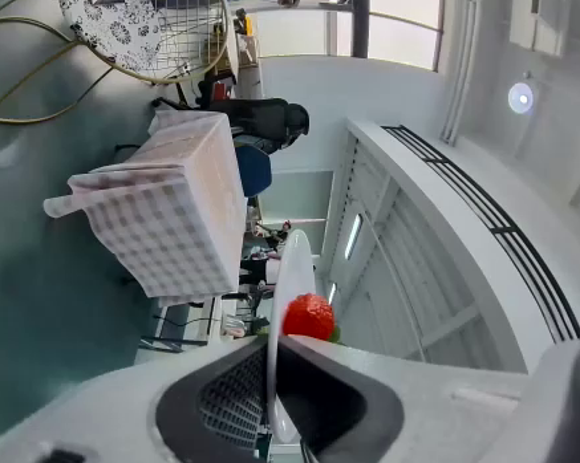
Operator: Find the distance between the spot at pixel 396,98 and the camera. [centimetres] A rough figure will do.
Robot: 356 cm
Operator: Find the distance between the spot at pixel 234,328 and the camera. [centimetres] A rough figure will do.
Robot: 122 cm
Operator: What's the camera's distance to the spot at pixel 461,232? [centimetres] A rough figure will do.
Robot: 146 cm
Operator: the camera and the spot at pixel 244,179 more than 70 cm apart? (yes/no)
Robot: yes
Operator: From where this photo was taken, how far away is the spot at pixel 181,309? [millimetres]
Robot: 1246 mm
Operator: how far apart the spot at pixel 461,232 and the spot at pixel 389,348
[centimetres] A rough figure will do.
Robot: 245 cm
